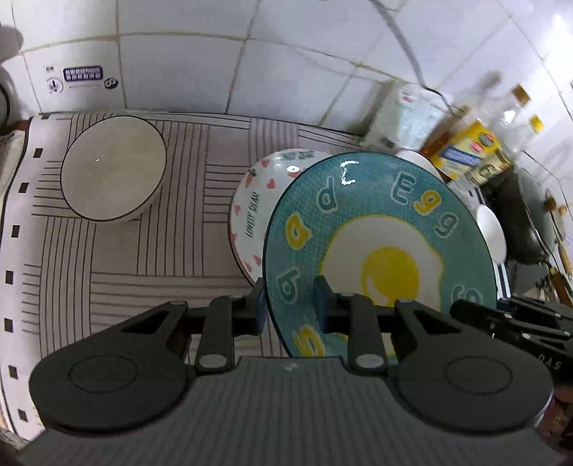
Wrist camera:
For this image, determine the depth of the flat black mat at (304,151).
There isn't a flat black mat in this view.
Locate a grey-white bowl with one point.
(113,169)
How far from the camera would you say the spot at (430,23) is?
0.230 metres
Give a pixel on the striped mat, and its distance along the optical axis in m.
(143,258), 0.251 metres
